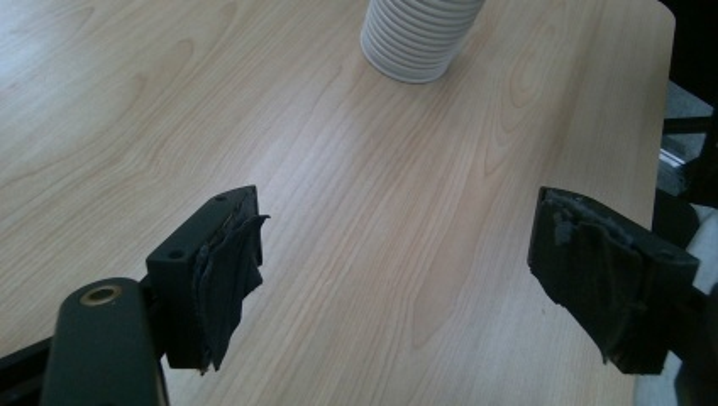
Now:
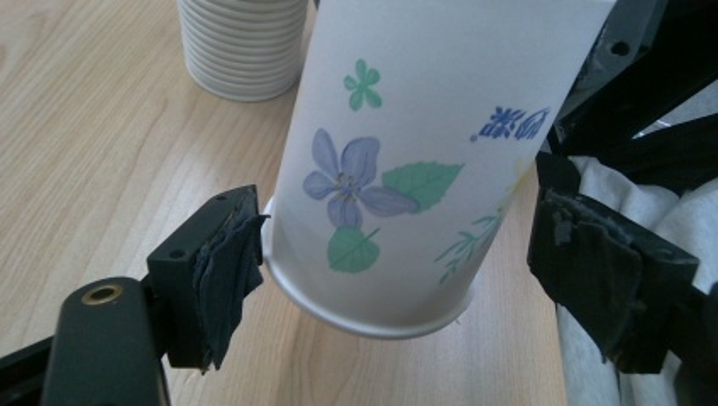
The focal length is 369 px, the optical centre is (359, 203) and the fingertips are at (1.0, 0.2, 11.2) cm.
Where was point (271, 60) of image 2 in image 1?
[436, 50]
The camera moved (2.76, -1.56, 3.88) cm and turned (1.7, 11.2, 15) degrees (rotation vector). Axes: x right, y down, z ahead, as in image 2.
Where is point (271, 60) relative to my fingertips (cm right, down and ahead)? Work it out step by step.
Match in image 1: (436, 50)
Lens distortion: small
With the camera's turn undone = (436, 50) rotated by (-1.7, -11.2, -15) degrees = (324, 59)
Disparity in x = 324 - 271 = 53 px
Pixels from centre = 324 - 359 = -35 px
Depth = (focal length * move right - pixels from centre * move ahead) / disparity = (369 * 2.76 - (-35) * 3.88) / 53 = (1018.44 - (-135.8)) / 53 = 1154.24 / 53 = 21.8 cm
Right of the camera = (x - centre x) * depth / focal length = (271 - 359) * 21.8 / 369 = -5.2 cm
Down from the camera = (y - centre y) * depth / focal length = (60 - 203) * 21.8 / 369 = -8.4 cm
Offset = (right, down, depth) - fingertips = (-5.2, -8.4, 21.8) - (1.0, 0.2, 11.2) = (-6.2, -8.6, 10.6) cm
Between the fingers? no
